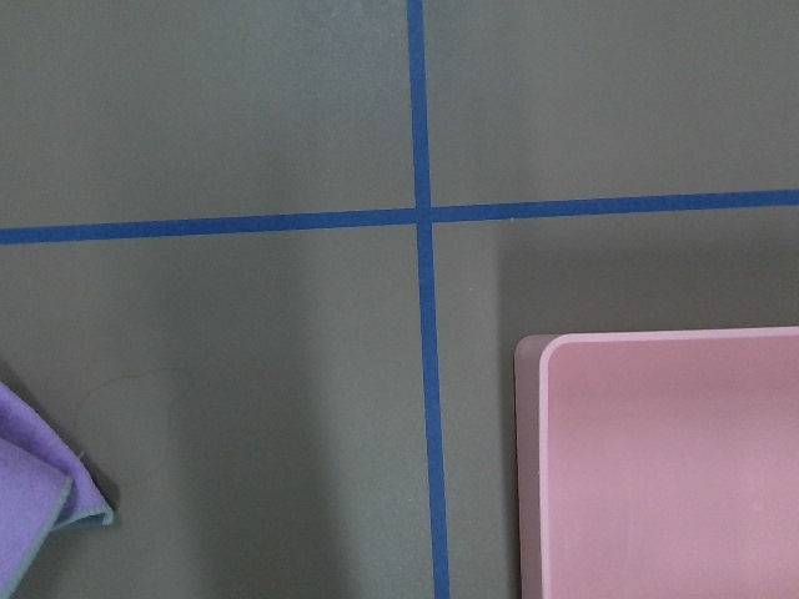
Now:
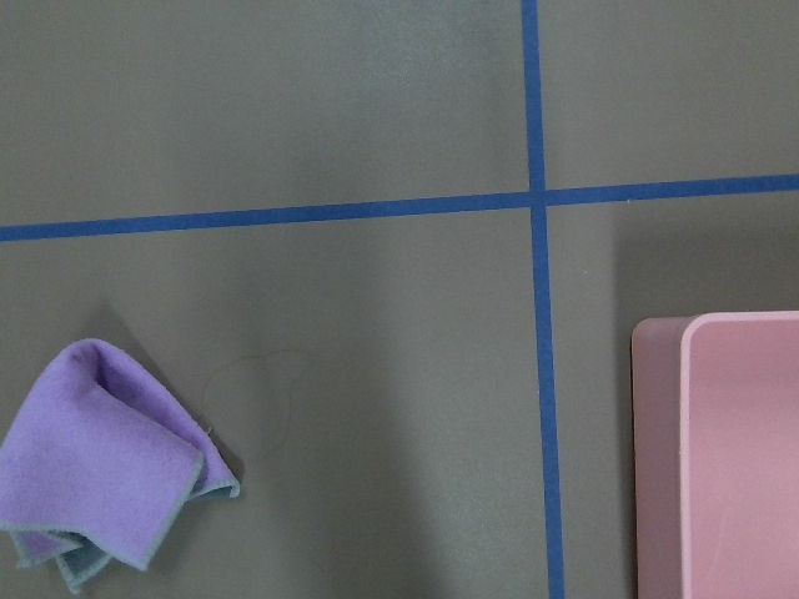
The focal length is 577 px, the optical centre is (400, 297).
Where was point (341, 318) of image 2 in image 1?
[223, 336]
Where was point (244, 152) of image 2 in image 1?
[121, 162]
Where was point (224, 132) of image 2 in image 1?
[100, 141]
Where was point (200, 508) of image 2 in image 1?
[70, 537]
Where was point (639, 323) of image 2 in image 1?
[520, 341]
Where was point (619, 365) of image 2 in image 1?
[503, 381]
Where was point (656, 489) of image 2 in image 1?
[529, 507]
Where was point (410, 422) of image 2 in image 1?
[294, 442]
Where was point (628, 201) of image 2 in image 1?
[512, 219]
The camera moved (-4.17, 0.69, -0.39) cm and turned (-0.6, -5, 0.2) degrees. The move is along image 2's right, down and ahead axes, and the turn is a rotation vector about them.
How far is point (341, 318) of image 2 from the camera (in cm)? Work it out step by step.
In image 1: (223, 336)
Lens distortion: small
Corrected for the turn = (223, 336) rotated by (0.6, 5, -0.2) degrees = (277, 330)
Parallax in x = 277 - 341 = -64 px
Pixels from centre = 277 - 400 = -123 px
Depth = (focal length * move right - pixels from centre * move ahead) / parallax = (577 * (-4.17) - (-123) * (-0.39)) / (-64) = (-2406.09 - 47.97) / (-64) = -2454.06 / (-64) = 38.3 cm
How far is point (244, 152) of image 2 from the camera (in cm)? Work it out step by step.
In image 1: (121, 162)
Lens distortion: small
Corrected for the turn = (121, 162) rotated by (0.6, 5, -0.2) degrees = (180, 162)
Parallax in x = 180 - 244 = -64 px
Pixels from centre = 180 - 400 = -220 px
Depth = (focal length * move right - pixels from centre * move ahead) / parallax = (577 * (-4.17) - (-220) * (-0.39)) / (-64) = (-2406.09 - 85.8) / (-64) = -2491.89 / (-64) = 38.9 cm
